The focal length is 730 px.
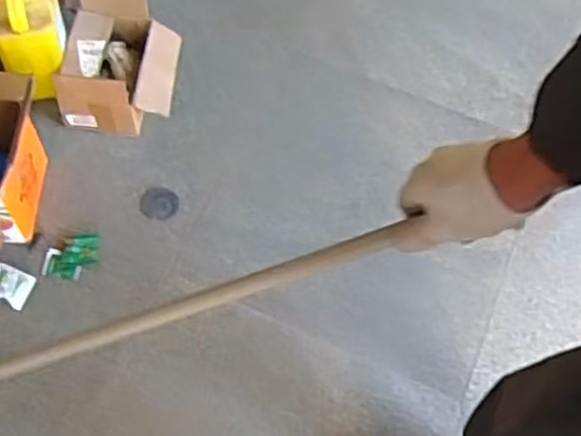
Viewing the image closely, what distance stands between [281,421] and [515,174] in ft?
2.662

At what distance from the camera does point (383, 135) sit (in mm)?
1532

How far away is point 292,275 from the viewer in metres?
0.668

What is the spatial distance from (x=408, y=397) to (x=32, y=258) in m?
0.728

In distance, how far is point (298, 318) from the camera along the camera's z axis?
132.8 centimetres

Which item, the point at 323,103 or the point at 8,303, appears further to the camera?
the point at 323,103

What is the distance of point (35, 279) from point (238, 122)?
0.530 meters

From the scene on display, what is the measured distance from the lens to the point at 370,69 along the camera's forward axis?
1.646 meters

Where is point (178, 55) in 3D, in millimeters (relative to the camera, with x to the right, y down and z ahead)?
(-235, -340, 1515)

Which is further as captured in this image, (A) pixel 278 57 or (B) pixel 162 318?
(A) pixel 278 57

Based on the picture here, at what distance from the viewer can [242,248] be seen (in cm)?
140.6

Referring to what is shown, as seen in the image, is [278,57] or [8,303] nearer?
[8,303]

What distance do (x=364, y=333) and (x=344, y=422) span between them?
0.548ft

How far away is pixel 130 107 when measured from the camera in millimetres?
1393

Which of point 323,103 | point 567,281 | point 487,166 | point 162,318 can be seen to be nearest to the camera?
point 487,166

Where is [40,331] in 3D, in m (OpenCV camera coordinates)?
(-0.451, 0.204, 1.278)

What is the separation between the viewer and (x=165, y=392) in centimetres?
123.8

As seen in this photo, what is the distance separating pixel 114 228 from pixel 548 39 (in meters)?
1.046

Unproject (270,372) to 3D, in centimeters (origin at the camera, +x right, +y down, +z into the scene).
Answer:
(-3.6, 27.0, 128.0)

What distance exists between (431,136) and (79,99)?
0.714 metres

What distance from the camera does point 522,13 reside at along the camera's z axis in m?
1.751

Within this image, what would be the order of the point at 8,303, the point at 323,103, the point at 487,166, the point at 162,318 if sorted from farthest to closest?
the point at 323,103
the point at 8,303
the point at 162,318
the point at 487,166

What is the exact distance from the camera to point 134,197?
1.423 meters
